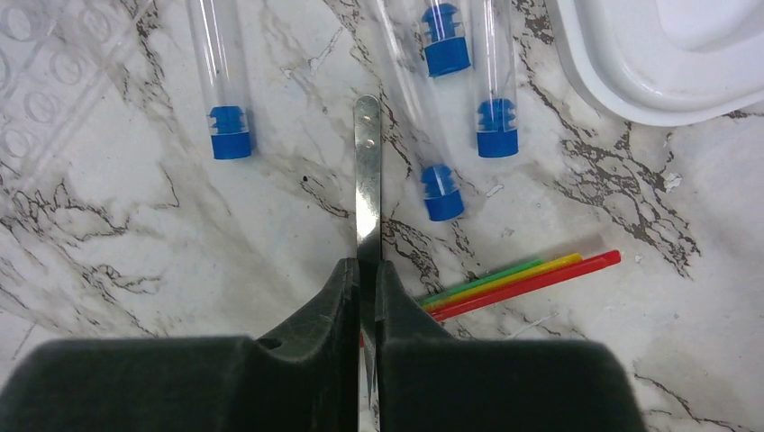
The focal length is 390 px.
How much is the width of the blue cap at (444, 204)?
0.4 inches
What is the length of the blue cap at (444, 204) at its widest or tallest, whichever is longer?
0.8 inches
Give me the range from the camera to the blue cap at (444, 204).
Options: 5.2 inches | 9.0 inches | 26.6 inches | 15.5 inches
5.2 inches
